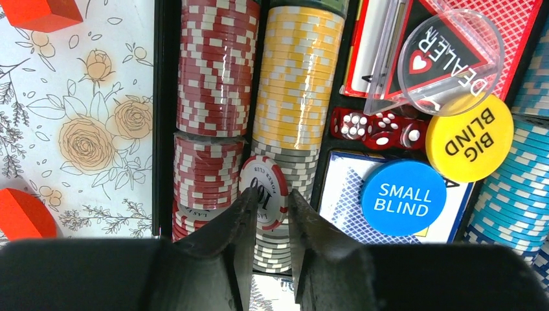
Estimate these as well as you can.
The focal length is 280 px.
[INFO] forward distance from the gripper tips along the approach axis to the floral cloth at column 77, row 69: 7.9 cm
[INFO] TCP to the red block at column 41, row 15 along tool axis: 7.3 cm
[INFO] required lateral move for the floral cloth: left
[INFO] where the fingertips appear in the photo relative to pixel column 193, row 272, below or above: above
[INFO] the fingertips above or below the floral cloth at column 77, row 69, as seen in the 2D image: below
